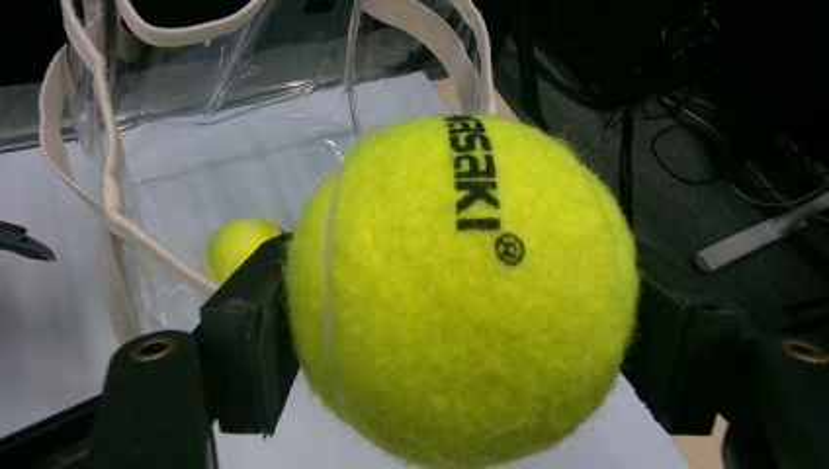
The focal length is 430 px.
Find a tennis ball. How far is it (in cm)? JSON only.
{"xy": [462, 278], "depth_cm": 6.1}
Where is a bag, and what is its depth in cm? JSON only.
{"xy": [218, 122], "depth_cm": 41.6}
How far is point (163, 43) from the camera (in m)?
0.225
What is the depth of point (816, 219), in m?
1.456
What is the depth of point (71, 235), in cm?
35.3
